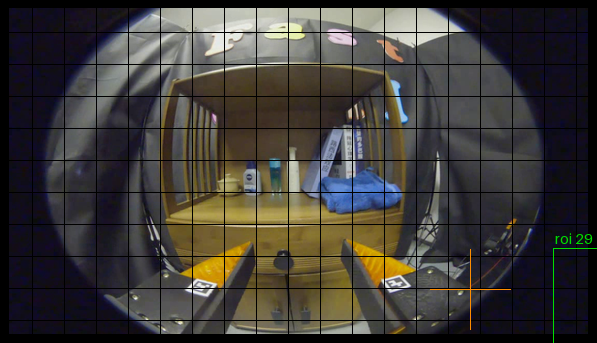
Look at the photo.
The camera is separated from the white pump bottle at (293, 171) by 60cm.
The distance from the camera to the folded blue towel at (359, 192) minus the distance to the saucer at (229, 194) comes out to -22cm.
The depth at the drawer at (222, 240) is 29cm.
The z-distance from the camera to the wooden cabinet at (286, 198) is 52cm.
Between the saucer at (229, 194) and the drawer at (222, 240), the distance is 28cm.
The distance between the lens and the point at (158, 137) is 55cm.
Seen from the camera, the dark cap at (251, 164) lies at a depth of 57cm.
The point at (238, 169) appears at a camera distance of 65cm.
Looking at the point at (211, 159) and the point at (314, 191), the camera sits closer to the point at (314, 191).
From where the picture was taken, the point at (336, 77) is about 37cm away.
